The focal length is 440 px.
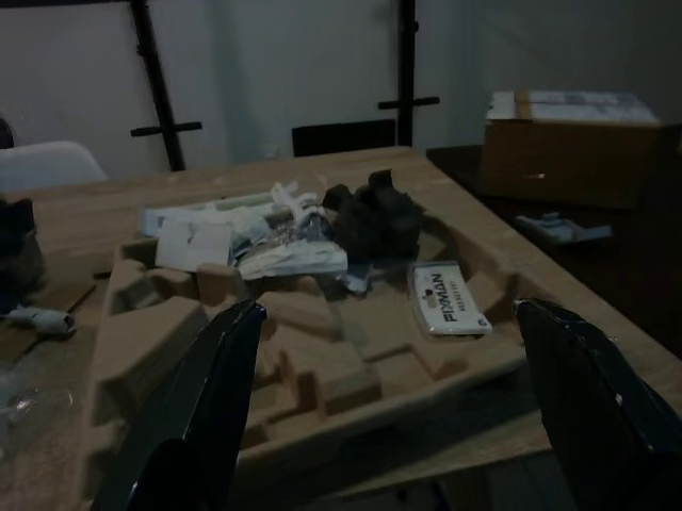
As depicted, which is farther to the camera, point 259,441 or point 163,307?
point 163,307

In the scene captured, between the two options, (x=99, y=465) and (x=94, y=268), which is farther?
(x=94, y=268)

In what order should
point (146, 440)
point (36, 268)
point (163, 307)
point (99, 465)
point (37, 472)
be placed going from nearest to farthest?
point (146, 440), point (99, 465), point (37, 472), point (163, 307), point (36, 268)

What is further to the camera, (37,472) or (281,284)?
(281,284)

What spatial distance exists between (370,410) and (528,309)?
0.563 feet

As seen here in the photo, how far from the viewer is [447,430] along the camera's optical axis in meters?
0.286

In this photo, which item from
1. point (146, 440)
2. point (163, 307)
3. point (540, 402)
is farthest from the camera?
point (163, 307)

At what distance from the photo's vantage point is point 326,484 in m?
0.258

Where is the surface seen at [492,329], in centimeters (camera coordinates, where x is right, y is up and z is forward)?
(12.4, -6.4, 37.0)

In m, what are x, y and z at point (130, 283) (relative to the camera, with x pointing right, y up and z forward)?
(-0.193, -0.026, 0.385)

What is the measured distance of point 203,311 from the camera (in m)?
0.351

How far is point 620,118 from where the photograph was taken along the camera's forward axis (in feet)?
1.914

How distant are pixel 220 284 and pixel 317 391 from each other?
0.156 metres

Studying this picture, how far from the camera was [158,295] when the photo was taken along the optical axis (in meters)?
0.410

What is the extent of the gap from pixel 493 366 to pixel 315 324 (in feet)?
0.454

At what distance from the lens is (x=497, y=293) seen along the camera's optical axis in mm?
378

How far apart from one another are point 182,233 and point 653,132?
1.945 ft

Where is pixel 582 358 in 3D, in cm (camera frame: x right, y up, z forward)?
(4.3, -1.9, 7.9)

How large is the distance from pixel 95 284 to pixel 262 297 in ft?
0.756

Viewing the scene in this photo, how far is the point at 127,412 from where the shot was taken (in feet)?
0.939

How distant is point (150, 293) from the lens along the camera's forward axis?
1.320 feet

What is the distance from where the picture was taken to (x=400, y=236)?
1.334 ft

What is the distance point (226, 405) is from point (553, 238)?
53.8 centimetres
